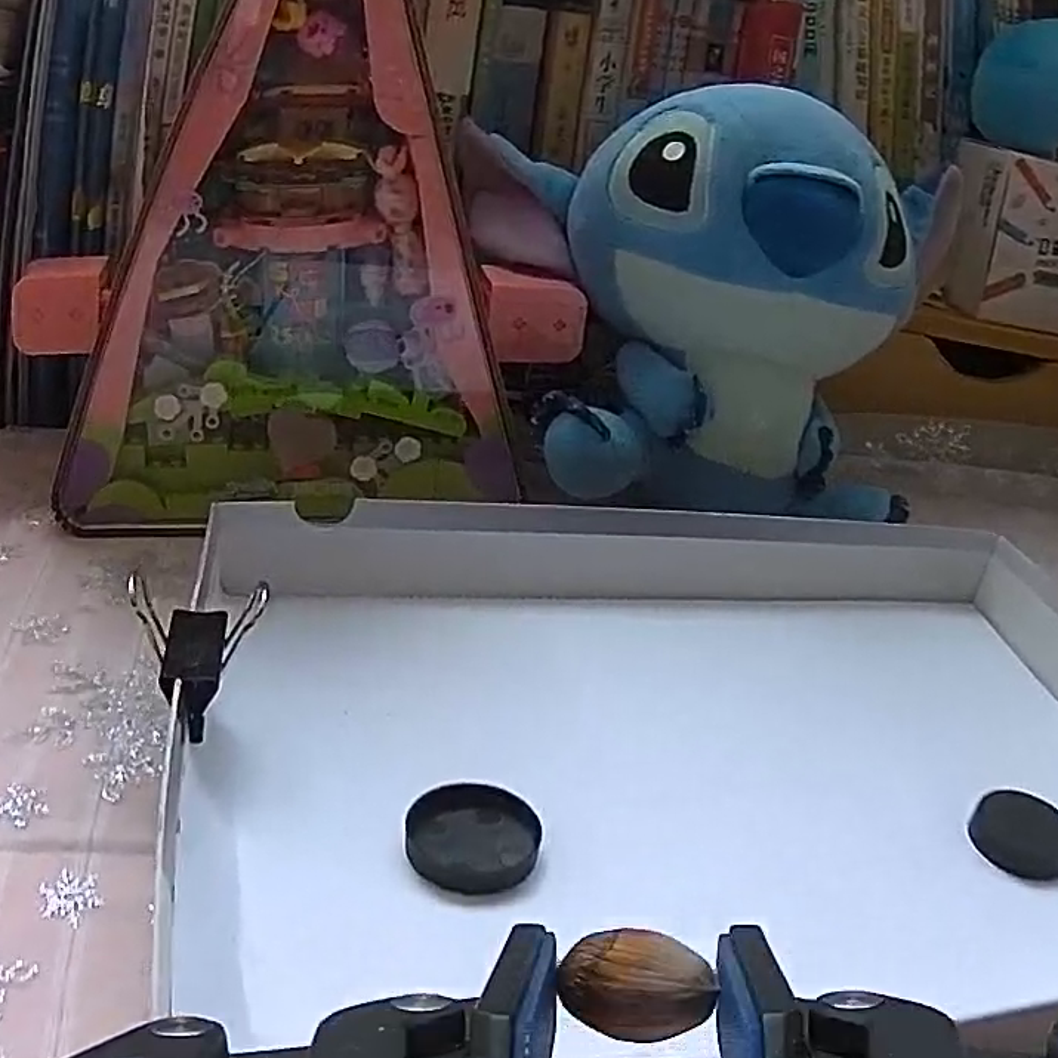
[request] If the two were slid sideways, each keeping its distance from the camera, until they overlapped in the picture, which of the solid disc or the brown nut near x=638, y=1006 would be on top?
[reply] the brown nut
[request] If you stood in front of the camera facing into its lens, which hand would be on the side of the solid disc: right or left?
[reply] left
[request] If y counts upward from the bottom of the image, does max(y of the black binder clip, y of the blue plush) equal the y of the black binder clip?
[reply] no
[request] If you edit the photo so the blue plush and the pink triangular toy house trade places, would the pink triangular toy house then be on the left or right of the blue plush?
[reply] right
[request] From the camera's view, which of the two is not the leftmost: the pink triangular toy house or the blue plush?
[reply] the blue plush
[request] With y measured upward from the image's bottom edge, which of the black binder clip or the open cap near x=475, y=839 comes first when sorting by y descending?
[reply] the black binder clip
